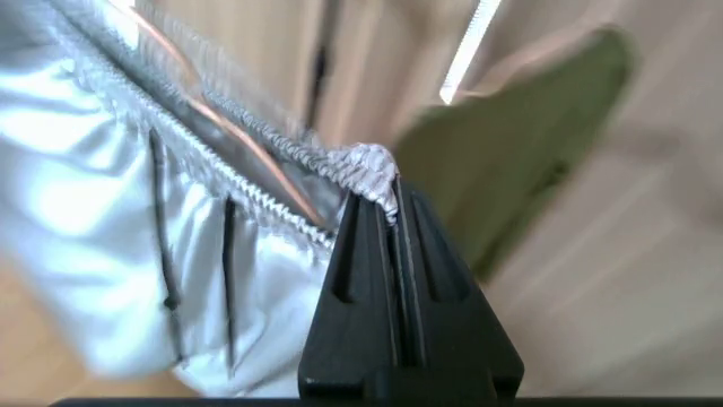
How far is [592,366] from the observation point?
0.858 metres

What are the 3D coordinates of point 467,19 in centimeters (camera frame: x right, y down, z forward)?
(17.2, -29.3, 58.5)

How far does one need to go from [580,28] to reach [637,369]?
72.2 cm

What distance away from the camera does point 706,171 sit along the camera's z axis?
521 millimetres

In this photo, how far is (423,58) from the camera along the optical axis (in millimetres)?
664

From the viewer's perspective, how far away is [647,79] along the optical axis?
49.8 cm

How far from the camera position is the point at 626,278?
2.257ft

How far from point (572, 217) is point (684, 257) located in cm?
17.5

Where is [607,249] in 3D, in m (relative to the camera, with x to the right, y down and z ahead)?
(0.459, 0.084, 0.677)

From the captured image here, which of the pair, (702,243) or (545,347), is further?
(545,347)

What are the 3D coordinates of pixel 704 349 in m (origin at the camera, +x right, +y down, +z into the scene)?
(0.634, 0.269, 0.671)

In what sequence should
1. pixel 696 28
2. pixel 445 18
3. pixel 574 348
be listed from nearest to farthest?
1. pixel 696 28
2. pixel 445 18
3. pixel 574 348

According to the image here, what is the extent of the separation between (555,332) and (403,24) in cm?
76.8

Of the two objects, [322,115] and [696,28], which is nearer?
[696,28]

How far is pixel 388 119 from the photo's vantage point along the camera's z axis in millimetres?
780

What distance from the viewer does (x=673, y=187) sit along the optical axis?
55.6cm

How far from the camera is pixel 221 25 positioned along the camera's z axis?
0.918m

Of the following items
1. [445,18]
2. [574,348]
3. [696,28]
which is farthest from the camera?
[574,348]

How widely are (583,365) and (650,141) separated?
0.594 m

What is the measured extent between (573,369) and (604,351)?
0.402ft

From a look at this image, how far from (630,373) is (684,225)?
41.1 centimetres

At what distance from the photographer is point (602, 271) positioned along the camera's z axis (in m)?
0.709

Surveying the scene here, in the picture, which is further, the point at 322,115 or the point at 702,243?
the point at 322,115
